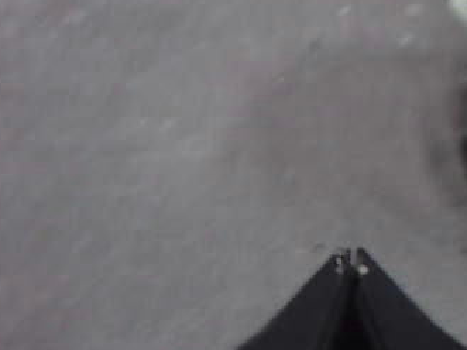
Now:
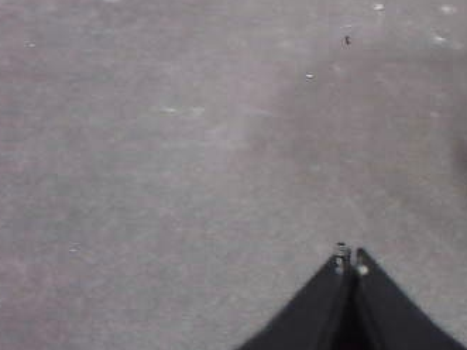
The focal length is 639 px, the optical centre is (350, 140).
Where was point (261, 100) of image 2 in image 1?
[232, 110]
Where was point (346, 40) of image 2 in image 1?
[314, 45]
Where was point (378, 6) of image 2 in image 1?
[344, 11]
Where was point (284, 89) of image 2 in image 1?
[254, 98]
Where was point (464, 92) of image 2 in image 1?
[433, 91]
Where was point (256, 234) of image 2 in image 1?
[233, 243]
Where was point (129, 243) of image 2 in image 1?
[104, 259]
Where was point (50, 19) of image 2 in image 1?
[13, 39]
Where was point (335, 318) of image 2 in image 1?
on the gripper
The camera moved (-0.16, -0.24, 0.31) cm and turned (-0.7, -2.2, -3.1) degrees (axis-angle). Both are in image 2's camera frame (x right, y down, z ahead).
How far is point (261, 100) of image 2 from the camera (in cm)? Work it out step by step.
Same point in image 1: (232, 110)
Lens distortion: small
With the camera's turn undone = (232, 110) rotated by (0.7, 2.2, 3.1) degrees = (259, 97)
Disparity in y = 97 - 100 = -3 px, too small to triangulate
Depth ≈ 43.1 cm
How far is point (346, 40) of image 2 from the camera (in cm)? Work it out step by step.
Same point in image 1: (314, 45)
Lens distortion: small
With the camera's turn undone = (314, 45) rotated by (0.7, 2.2, 3.1) degrees = (344, 36)
Disparity in y = 36 - 40 = -4 px, too small to triangulate
Depth ≈ 52.4 cm
